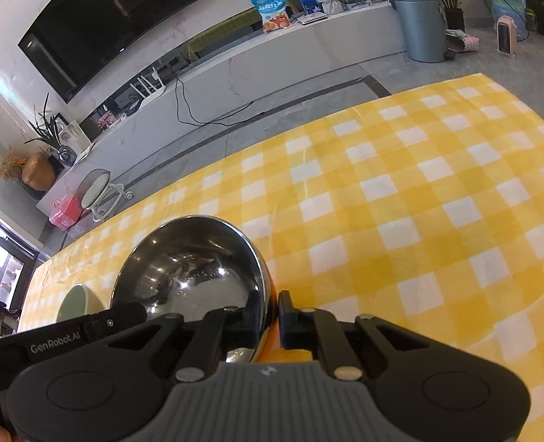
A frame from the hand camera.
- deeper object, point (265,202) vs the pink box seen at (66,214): the pink box seen at (66,214)
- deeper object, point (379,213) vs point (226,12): point (226,12)
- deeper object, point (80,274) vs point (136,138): point (136,138)
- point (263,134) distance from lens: 113.4 cm
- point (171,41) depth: 126.3 cm
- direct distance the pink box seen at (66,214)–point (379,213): 210.3 cm
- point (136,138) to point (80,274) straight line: 134.3 cm
